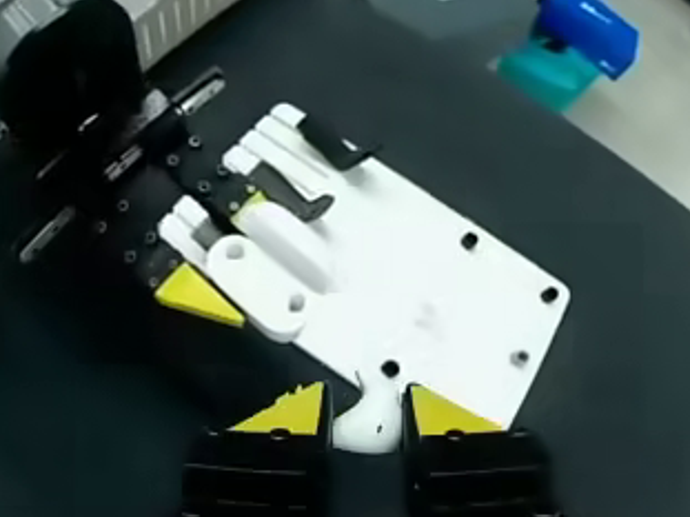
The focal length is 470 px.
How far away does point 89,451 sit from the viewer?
280 mm

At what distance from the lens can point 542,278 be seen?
0.361 meters

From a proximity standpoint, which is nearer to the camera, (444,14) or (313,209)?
(313,209)

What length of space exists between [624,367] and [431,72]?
34.0 centimetres

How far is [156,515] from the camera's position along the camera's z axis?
0.271m

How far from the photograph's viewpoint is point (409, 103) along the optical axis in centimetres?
42.2

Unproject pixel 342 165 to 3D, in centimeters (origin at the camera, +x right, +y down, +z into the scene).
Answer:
(-0.2, -7.3, 36.2)

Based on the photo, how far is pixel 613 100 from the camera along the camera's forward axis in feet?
5.160

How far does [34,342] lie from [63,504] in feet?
0.408

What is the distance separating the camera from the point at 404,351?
1.076 feet

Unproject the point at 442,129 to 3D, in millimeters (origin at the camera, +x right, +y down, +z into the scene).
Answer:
(90, -118, 414)

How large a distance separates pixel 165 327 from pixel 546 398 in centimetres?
29.2

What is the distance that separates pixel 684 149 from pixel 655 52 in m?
0.624

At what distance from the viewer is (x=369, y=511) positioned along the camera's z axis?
0.291 m

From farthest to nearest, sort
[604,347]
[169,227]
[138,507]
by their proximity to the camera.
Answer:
[604,347]
[138,507]
[169,227]

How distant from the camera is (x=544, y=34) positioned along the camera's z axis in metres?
1.170

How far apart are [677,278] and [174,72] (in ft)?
1.779

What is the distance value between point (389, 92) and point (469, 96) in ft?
0.272

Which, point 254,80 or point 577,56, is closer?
point 254,80

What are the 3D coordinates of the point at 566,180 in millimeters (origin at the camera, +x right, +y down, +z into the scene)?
(214, -72, 412)

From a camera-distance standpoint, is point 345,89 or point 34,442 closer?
point 34,442

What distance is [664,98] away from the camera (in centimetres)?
164.6

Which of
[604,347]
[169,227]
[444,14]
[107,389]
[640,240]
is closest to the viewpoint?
[169,227]
